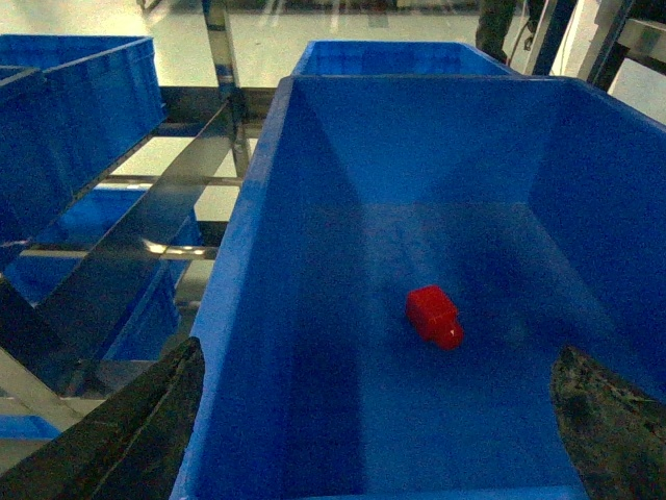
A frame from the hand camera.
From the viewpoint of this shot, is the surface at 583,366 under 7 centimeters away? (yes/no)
no
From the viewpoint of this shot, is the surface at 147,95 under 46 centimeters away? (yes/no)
no
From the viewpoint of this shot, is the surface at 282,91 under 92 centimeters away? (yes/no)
yes
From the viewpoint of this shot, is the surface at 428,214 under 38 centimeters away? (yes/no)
no
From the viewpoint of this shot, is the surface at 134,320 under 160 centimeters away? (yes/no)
yes
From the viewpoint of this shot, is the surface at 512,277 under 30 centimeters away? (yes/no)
no
